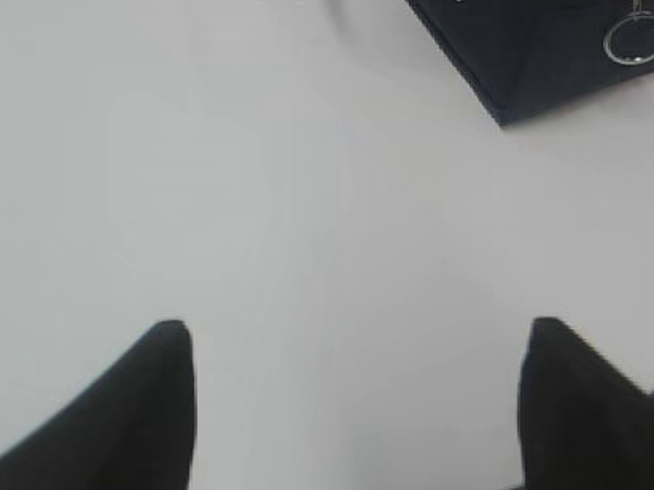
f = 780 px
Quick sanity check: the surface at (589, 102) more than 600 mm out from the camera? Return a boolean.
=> false
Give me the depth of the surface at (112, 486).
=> It's 91 mm away.
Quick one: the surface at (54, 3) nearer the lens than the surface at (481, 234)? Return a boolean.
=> false
